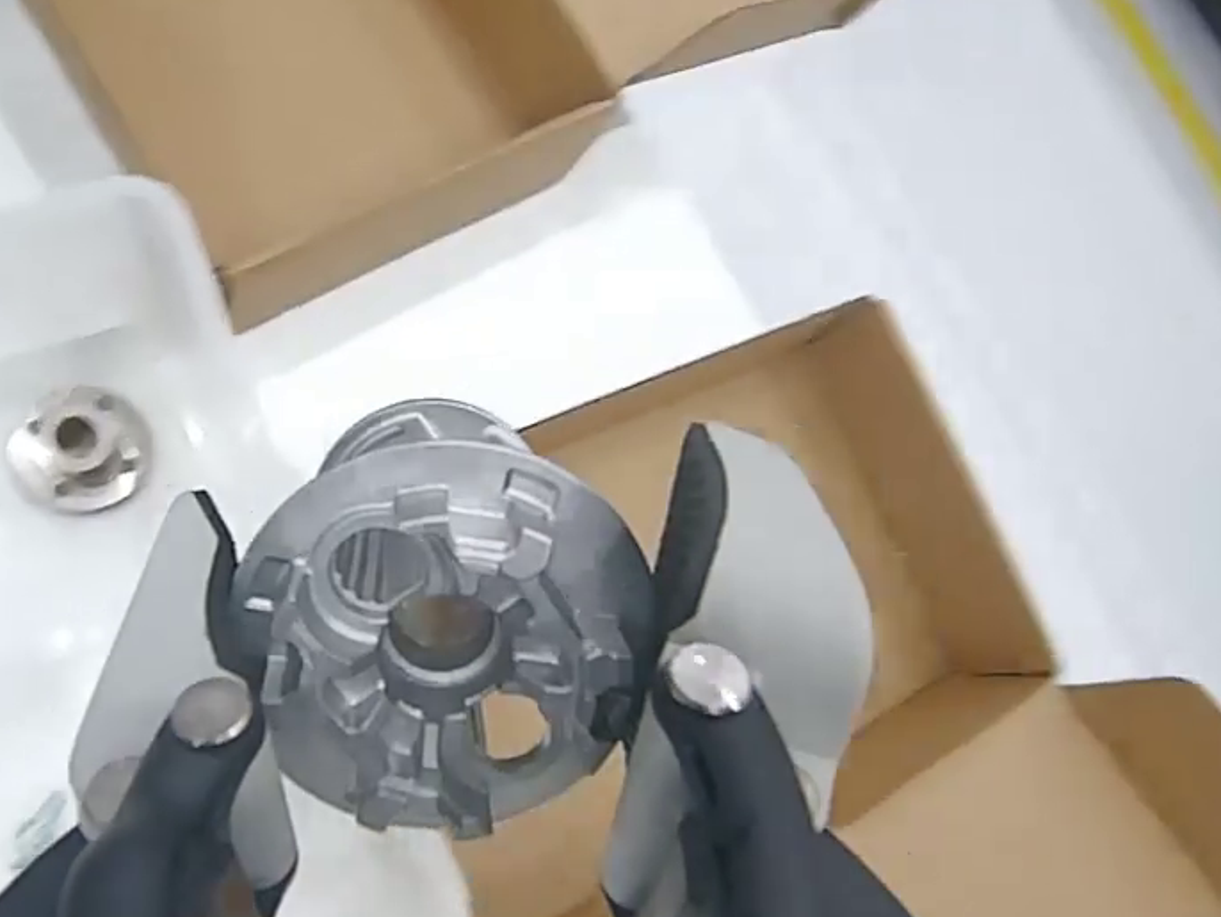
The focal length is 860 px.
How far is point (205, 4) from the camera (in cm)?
42.7
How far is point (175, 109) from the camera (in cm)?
41.2
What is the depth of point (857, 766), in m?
0.402
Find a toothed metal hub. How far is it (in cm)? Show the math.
Location: (442, 609)
Endpoints: (285, 503), (599, 764)
Span in the image = sqrt((599 - 285)^2 + (764 - 503)^2) = 408 px
Actual span: about 5.3 cm
Depth = focal length * actual span / span in the image = 860 * 5.3 / 408 = 11.2 cm
